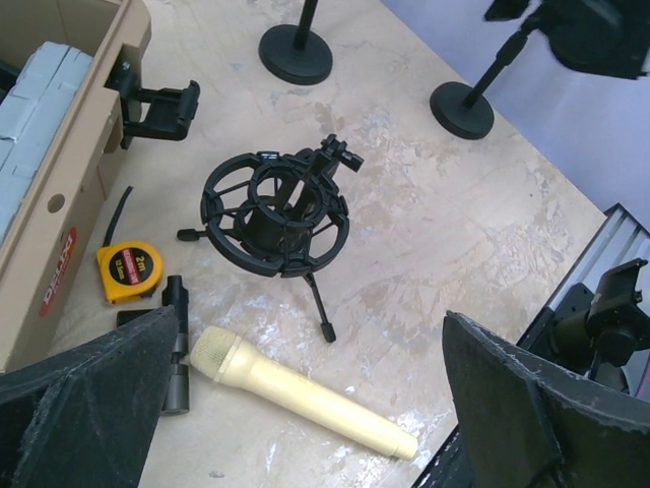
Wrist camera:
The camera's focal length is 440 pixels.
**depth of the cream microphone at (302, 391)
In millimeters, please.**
402 mm

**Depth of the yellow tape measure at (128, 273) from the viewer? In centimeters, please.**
42.1 cm

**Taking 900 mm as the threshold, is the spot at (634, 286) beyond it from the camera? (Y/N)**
N

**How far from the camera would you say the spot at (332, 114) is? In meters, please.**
0.620 m

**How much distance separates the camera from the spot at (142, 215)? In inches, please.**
18.6 in

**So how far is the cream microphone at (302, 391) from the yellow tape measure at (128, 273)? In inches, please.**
7.9 in

